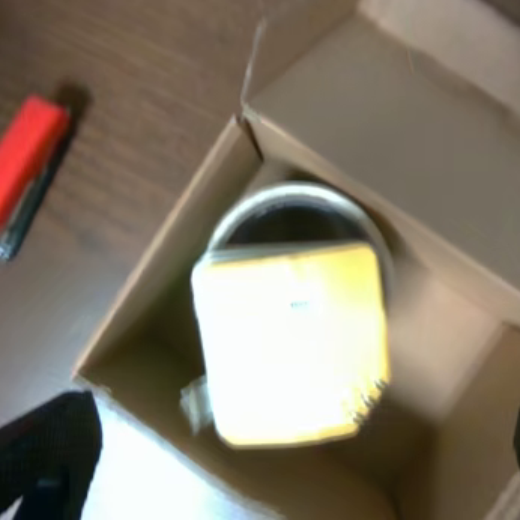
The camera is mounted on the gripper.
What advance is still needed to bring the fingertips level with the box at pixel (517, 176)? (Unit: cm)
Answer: 17.8 centimeters
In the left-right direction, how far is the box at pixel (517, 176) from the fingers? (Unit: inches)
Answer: Right by 4.4 inches
